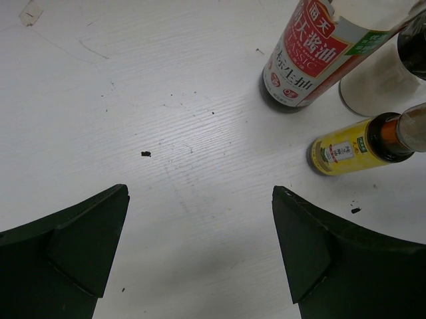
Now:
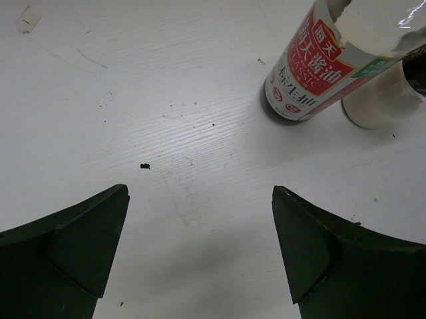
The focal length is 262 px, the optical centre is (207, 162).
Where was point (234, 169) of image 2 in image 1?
[234, 156]
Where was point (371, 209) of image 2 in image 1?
[370, 194]
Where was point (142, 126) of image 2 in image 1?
[143, 115]
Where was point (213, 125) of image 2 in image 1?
[212, 113]
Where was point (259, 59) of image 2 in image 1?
[257, 49]
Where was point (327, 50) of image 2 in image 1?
[322, 27]
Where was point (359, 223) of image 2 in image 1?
[358, 209]
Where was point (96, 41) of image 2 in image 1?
[97, 33]
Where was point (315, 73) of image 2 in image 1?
[310, 53]
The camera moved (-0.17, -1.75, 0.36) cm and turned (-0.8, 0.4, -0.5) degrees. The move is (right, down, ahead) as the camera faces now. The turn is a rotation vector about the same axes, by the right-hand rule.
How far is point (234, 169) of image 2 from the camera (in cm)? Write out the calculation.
Match in image 1: (234, 156)
Lens distortion: small
Corrected for the turn = (234, 156) rotated by (0.8, -0.4, 0.5) degrees = (232, 153)
Shift in y = 153 − 169 = -16 px
Pixels from centre = 153 − 162 = -9 px
Depth = (focal length × move down − pixels from centre × move ahead) ÷ shift = (262 × (-1.75) − (-9) × 0.36) ÷ (-16) = (-458.5 − (-3.24)) ÷ (-16) = -455.26 ÷ (-16) = 28.5 cm
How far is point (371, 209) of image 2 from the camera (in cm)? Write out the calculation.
Match in image 1: (370, 194)
Lens distortion: small
Corrected for the turn = (370, 194) rotated by (0.8, -0.4, 0.5) degrees = (367, 192)
Shift in y = 192 − 209 = -17 px
Pixels from centre = 192 − 162 = 30 px
Depth = (focal length × move down − pixels from centre × move ahead) ÷ shift = (262 × (-1.75) − 30 × 0.36) ÷ (-17) = (-458.5 − 10.8) ÷ (-17) = -469.3 ÷ (-17) = 27.6 cm
